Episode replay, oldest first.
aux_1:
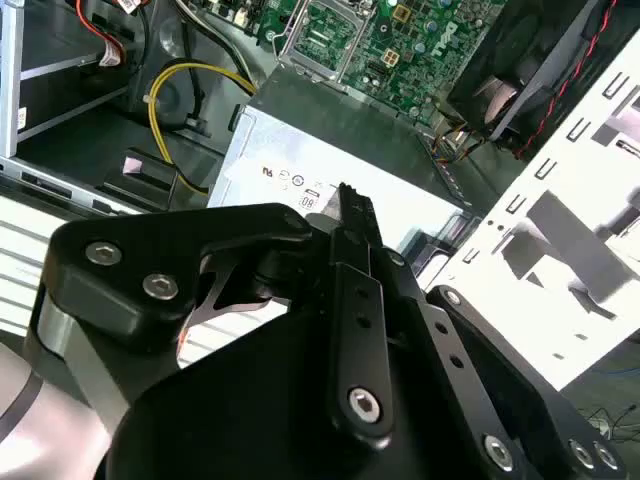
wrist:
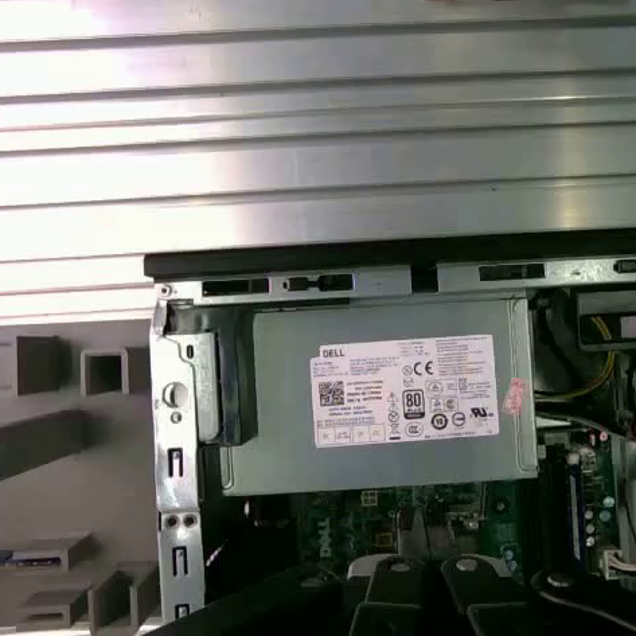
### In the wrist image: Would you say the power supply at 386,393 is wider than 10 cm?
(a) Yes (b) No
b

